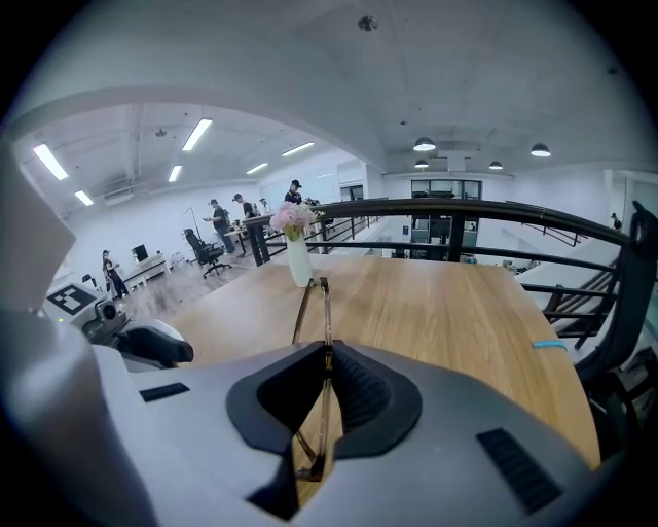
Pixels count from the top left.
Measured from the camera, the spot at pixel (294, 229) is 1.5 feet away.
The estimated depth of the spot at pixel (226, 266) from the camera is 10.6 feet.
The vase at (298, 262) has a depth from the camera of 1.7 feet.
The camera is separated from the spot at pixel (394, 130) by 10.5 feet.
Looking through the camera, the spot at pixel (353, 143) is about 9.0 feet away.
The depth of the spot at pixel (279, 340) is 1.1 feet.
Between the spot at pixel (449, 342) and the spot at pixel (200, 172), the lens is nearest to the spot at pixel (449, 342).
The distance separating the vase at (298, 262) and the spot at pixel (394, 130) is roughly 15.7 feet.
